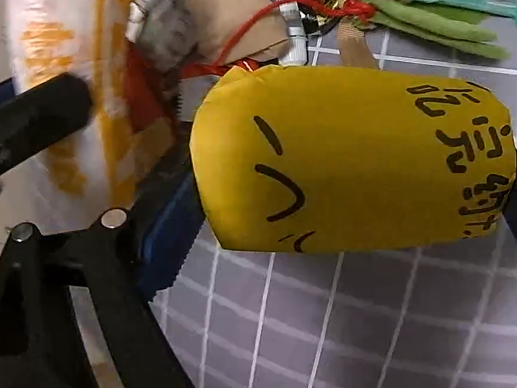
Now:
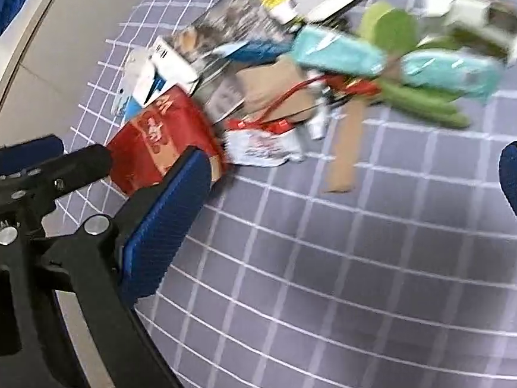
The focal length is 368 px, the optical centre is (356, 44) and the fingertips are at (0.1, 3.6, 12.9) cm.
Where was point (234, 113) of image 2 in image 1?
[189, 57]
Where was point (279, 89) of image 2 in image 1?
[239, 18]
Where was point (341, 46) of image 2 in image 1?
out of view
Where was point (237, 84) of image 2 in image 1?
[190, 17]
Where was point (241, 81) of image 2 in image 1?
[193, 13]
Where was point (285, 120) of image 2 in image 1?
[251, 59]
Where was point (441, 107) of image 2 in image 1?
[464, 32]
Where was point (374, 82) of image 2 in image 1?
[368, 0]
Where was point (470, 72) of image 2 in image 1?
out of view
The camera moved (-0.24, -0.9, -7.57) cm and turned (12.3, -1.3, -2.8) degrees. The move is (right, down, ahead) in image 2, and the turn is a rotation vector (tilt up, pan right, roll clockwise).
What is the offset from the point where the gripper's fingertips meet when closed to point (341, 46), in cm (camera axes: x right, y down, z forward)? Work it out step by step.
Match in image 1: out of view, so can't triangulate
Estimated depth ≈ 26.7 cm
Right of the camera = (x - centre x) × depth / focal length = (341 - 356) × 26.7 / 368 = -1.1 cm
Down from the camera = (y - centre y) × depth / focal length = (46 - 44) × 26.7 / 368 = 0.1 cm
Offset = (right, down, depth) - fingertips = (-1.1, 0.1, 26.7) - (0.1, 3.6, 12.9) = (-1.2, -3.5, 13.8) cm
Between the fingers? no
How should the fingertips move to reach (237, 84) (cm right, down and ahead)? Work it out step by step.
Match in image 1: (190, 17)
Lens distortion: too large to triangulate
Estimated depth ≈ 30.4 cm
Right of the camera ≈ -10.2 cm
Down from the camera ≈ 3.4 cm
Offset = (right, down, depth) - fingertips = (-10.2, 3.4, 30.4) - (0.1, 3.6, 12.9) = (-10.3, -0.2, 17.5) cm
Between the fingers? no
